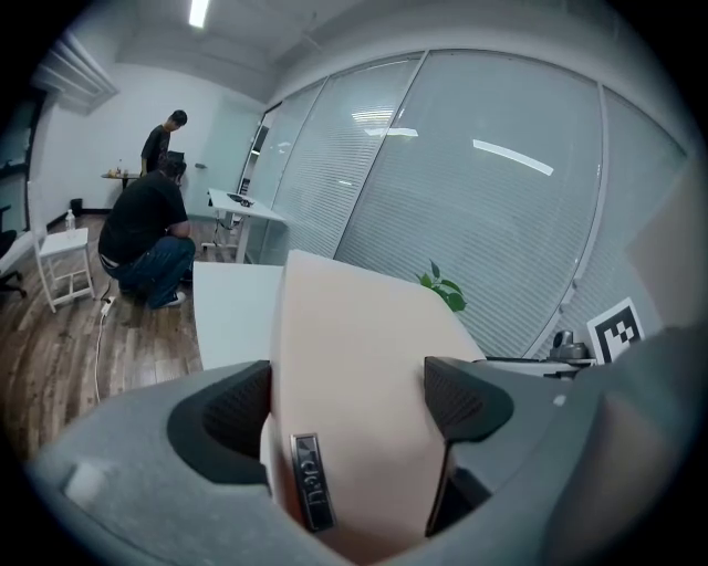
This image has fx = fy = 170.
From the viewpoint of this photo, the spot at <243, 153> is 240 cm away.
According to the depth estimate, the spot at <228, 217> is 188 cm from the camera.
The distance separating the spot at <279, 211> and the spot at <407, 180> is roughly 126 cm.
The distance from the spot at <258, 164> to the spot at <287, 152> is 95 cm.
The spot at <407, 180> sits 74 cm from the camera.
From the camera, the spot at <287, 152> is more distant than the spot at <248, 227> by 20 cm.
